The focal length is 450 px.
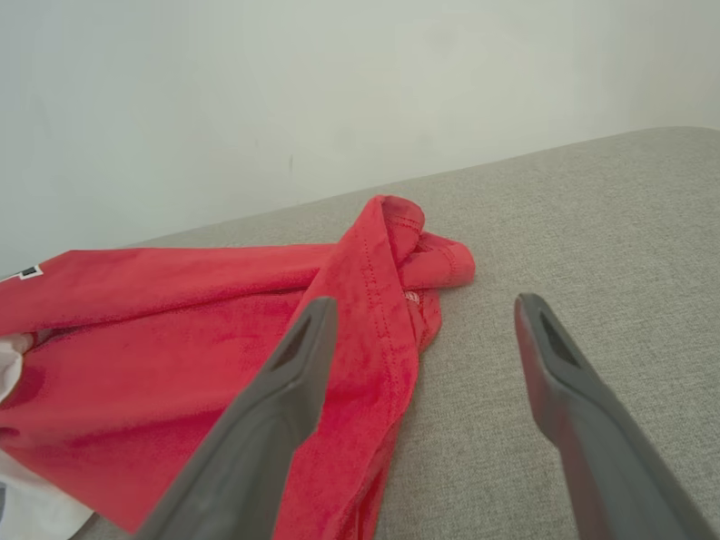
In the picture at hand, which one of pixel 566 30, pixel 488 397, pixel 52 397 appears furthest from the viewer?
pixel 566 30

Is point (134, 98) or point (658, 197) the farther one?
point (134, 98)

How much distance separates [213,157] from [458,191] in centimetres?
38.8

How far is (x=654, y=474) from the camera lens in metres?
0.055

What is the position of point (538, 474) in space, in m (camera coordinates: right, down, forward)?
(0.073, 0.085, 0.170)

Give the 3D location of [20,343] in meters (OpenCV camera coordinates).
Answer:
(-0.179, 0.040, 0.266)

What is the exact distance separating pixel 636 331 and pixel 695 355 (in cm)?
3.0

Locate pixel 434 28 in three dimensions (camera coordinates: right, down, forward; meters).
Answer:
(0.093, -0.298, 0.561)

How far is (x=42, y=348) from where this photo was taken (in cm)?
27.4

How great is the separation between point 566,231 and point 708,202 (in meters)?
0.112

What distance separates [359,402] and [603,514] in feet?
0.539

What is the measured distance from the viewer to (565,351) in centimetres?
8.5

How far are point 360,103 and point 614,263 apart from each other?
1.441 ft

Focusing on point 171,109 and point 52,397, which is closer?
point 52,397

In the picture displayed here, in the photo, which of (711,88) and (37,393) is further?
(711,88)

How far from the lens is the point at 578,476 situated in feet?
0.214

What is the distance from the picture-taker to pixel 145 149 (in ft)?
2.157

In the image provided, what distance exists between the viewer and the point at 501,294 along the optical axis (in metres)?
0.260

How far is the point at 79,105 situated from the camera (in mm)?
635

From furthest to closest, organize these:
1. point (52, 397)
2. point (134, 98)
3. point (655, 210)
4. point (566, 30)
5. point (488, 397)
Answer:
point (134, 98)
point (566, 30)
point (655, 210)
point (52, 397)
point (488, 397)

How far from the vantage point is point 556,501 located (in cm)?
16.0

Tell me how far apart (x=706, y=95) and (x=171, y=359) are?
726 millimetres

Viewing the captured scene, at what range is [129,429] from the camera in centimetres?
21.9
